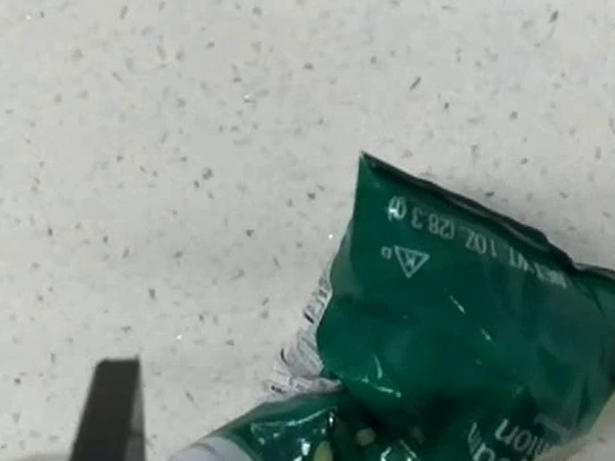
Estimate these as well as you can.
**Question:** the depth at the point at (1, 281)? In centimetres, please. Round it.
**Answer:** 29

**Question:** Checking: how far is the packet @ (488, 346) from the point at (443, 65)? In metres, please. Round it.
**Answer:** 0.08

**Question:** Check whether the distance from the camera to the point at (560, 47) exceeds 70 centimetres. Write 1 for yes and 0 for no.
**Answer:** 0

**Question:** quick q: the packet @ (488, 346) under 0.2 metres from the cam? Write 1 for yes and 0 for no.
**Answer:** 0

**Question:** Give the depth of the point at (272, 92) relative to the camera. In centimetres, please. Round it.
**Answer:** 28

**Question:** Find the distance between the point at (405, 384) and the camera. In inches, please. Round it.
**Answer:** 10

